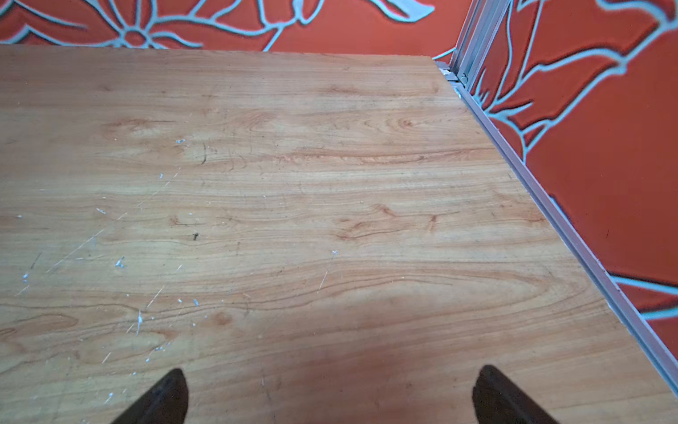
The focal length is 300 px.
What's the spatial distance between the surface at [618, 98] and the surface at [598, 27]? 6.8 centimeters
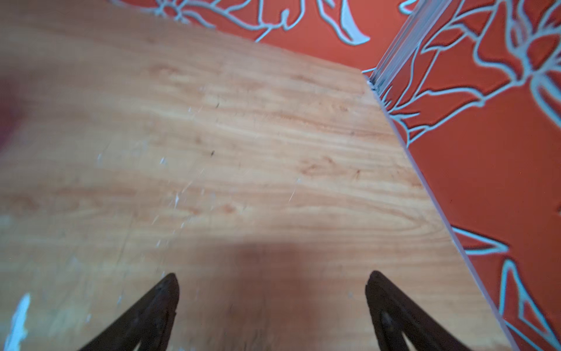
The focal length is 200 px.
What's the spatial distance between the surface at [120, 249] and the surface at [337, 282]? 17.8 centimeters
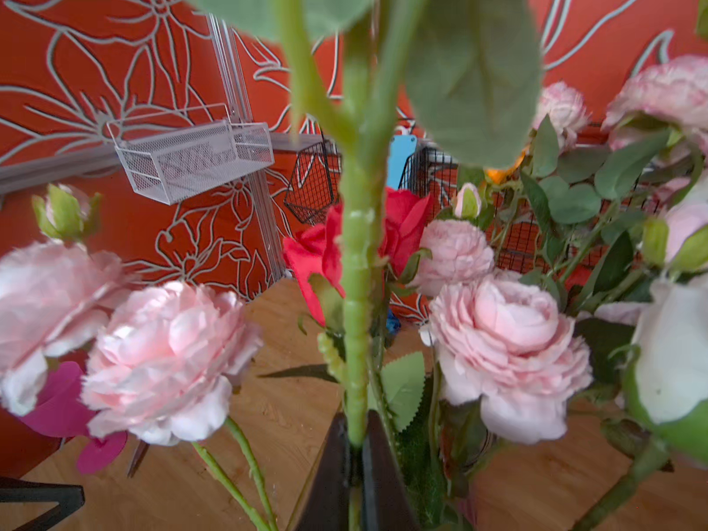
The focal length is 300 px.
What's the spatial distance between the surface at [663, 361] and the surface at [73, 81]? 75.8 centimeters
